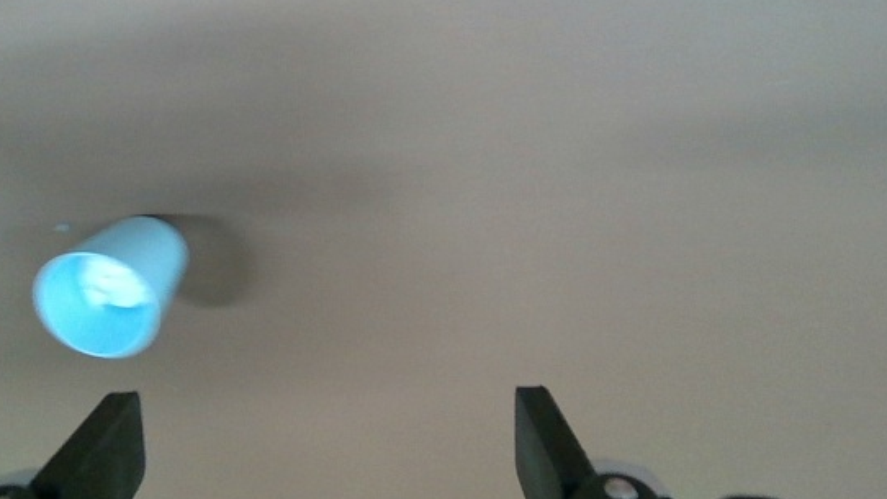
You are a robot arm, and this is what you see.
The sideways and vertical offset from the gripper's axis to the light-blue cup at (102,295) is 0.163 m left and 0.052 m down.
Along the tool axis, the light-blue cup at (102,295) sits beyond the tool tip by 0.242 m.
